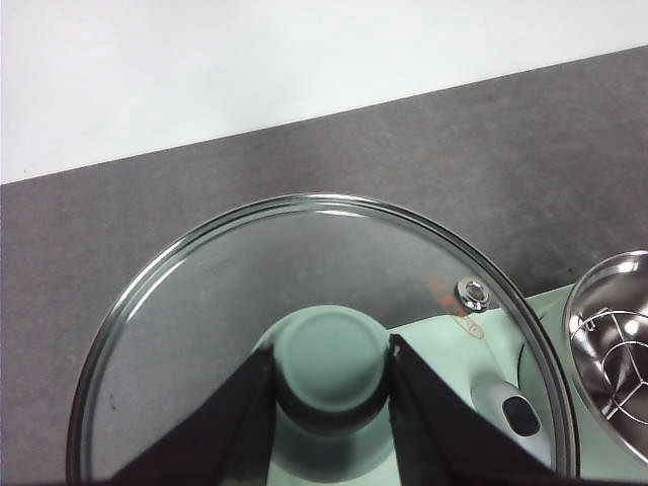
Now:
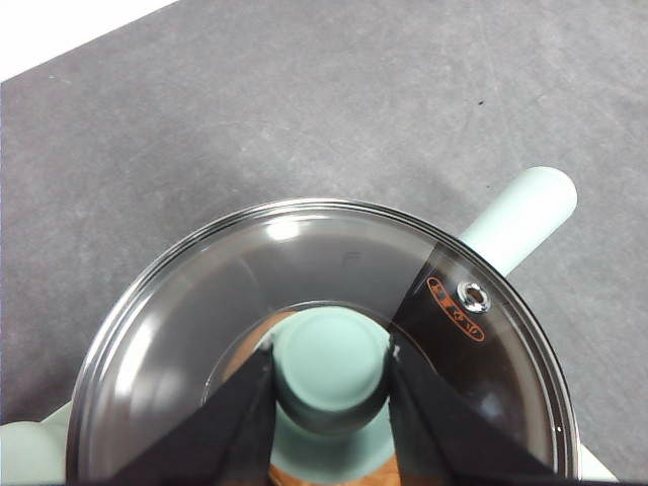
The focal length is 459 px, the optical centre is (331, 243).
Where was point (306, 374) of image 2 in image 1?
moved
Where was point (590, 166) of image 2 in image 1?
out of view
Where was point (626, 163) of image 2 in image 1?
out of view
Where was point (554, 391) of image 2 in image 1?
moved
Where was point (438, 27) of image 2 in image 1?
out of view
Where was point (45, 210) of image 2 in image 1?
[412, 196]
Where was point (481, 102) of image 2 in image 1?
out of view
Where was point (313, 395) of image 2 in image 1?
moved
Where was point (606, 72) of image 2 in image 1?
out of view
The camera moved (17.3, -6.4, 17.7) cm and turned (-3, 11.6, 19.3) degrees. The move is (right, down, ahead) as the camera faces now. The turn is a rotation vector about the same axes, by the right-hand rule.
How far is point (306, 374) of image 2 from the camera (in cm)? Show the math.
In image 1: it moved, so can't triangulate
Estimated depth ≈ 10.7 cm
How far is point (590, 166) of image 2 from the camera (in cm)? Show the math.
In image 1: out of view, so can't triangulate
Estimated depth ≈ 37.7 cm
